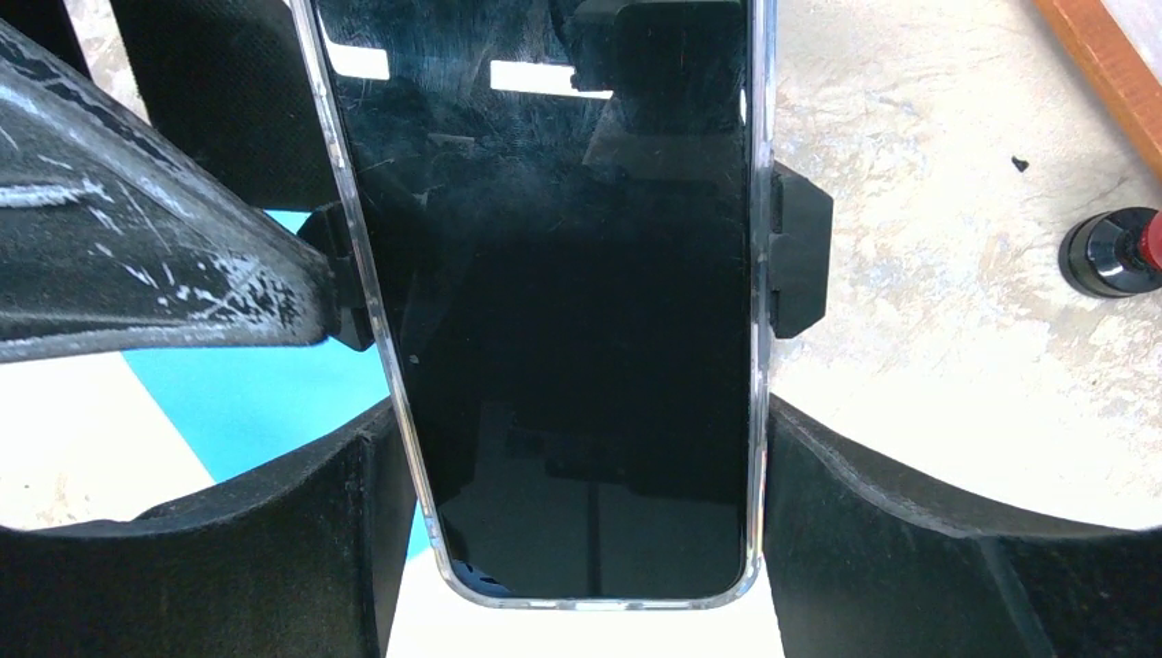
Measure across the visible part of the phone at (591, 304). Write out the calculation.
Physical size ≈ 7.2 cm
Edge pixels: (369, 304), (766, 304)
Size in pixels = 766 - 369 = 397 px
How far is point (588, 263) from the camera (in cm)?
10.4
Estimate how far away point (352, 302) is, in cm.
11.0
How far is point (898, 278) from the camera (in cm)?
30.3
